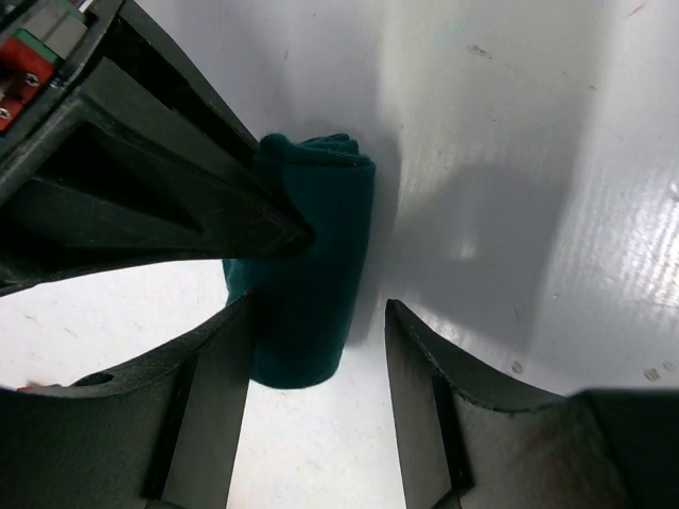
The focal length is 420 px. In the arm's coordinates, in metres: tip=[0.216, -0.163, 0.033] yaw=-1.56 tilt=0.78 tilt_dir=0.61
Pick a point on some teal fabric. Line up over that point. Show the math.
Teal fabric: pixel (305, 292)
Where the gripper would land: (321, 306)
Offset right in the image ~ -0.003 m
Offset up in the image ~ 0.006 m
Image right, in the arm's axes = (cos(yaw), sin(yaw)) = (cos(-1.56), sin(-1.56)) = (0.011, -1.000)
Image up, in the arm's axes = (-sin(yaw), cos(yaw)) = (1.000, 0.011)
Move = offset right * image right + offset up * image up = -0.003 * (0.011, -1.000) + 0.006 * (1.000, 0.011) = (0.006, 0.003) m
Target = tip + move = (0.216, -0.163) + (0.006, 0.003) = (0.222, -0.160) m
Distance to move = sqrt(0.006**2 + 0.003**2) = 0.007 m
Lined up before moving (within 0.02 m)? 0.007 < 0.02, so yes
